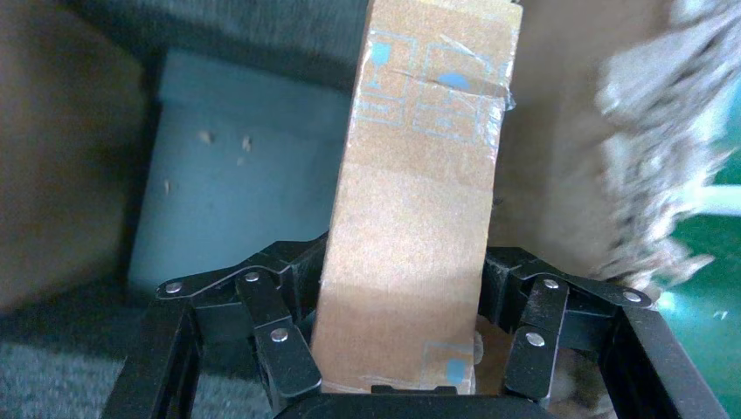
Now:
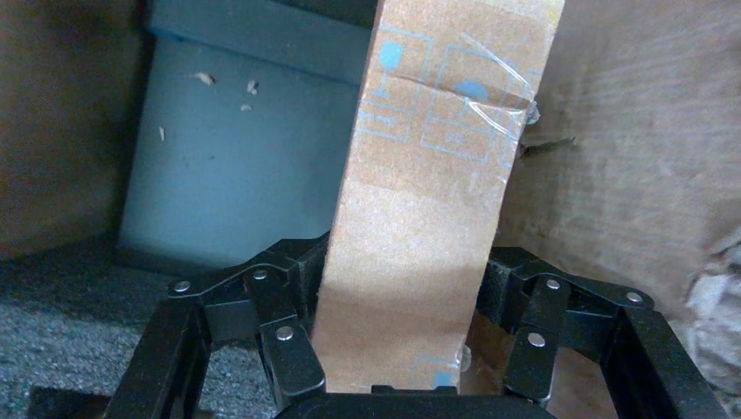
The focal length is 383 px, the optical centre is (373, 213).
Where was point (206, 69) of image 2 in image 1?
[206, 130]
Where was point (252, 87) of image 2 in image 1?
[247, 144]
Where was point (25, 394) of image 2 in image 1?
out of view
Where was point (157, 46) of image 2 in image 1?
[163, 113]
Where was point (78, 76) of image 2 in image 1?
[95, 141]
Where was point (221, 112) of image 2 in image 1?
[219, 166]
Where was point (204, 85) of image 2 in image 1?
[204, 144]
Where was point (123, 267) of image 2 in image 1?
[131, 307]
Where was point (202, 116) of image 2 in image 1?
[202, 170]
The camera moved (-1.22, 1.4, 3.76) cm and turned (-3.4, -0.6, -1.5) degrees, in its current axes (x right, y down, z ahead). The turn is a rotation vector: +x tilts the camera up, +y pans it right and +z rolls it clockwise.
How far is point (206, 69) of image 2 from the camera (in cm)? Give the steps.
In image 1: (206, 130)
Lens distortion: small
Corrected for the turn = (206, 130) rotated by (3.4, 0.6, 1.5) degrees = (211, 102)
Shift in y = 102 - 69 = 33 px
Pixels from centre = 102 - 213 = -111 px
Depth = (focal length * move down - pixels from centre * move ahead) / shift = (383 * 1.4 - (-111) * 3.76) / 33 = (536.2 - (-417.36)) / 33 = 953.56 / 33 = 28.9 cm
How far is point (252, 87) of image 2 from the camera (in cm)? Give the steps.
In image 1: (247, 144)
Lens distortion: small
Corrected for the turn = (247, 144) rotated by (3.4, 0.6, 1.5) degrees = (252, 117)
Shift in y = 117 - 87 = 30 px
Pixels from centre = 117 - 213 = -96 px
Depth = (focal length * move down - pixels from centre * move ahead) / shift = (383 * 1.4 - (-96) * 3.76) / 30 = (536.2 - (-360.96)) / 30 = 897.16 / 30 = 29.9 cm
